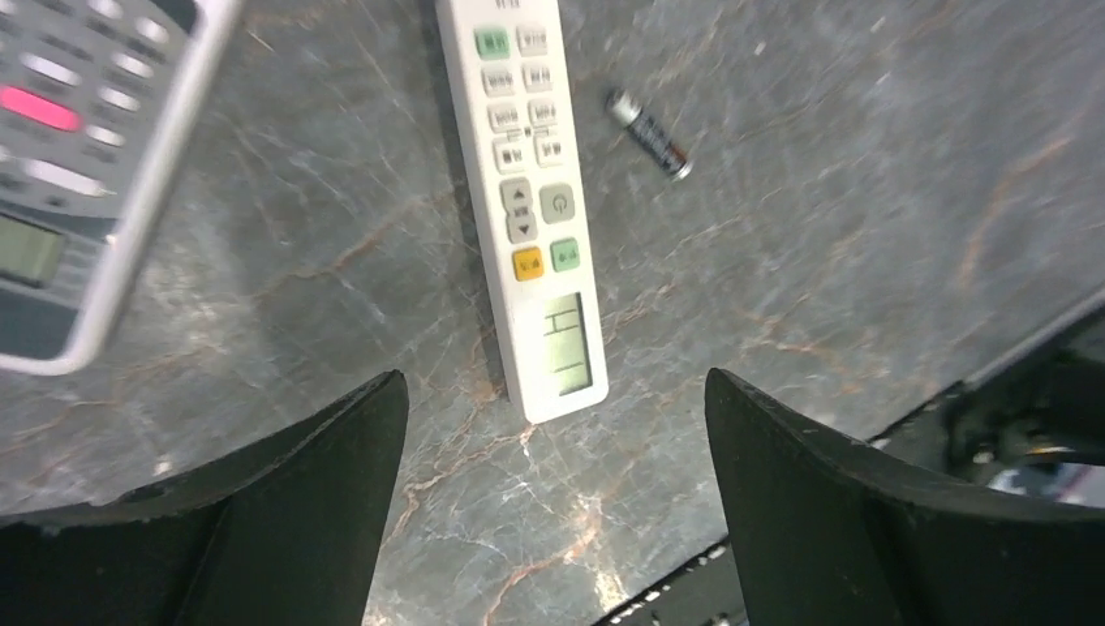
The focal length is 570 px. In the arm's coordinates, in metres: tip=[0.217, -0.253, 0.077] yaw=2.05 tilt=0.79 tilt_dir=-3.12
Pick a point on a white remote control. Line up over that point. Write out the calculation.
White remote control: pixel (501, 33)
Where the gripper would land: (480, 332)
Error right in the picture ≈ 0.002 m
Error up in the picture ≈ 0.098 m
Picture right, in the arm's axes = (cos(yaw), sin(yaw)) = (cos(2.05), sin(2.05)) = (-0.461, 0.887)
Picture up, in the arm's axes = (-sin(yaw), cos(yaw)) = (-0.887, -0.461)
Move = error right · picture right + error up · picture up = 0.002 · (-0.461, 0.887) + 0.098 · (-0.887, -0.461) = (-0.088, -0.043) m
New position = tip + move = (0.217, -0.253) + (-0.088, -0.043) = (0.129, -0.296) m
Distance to move = √((-0.088)² + (-0.043)²) = 0.098 m
Lined up already (within 0.02 m)? 0.098 ≥ 0.02, so no
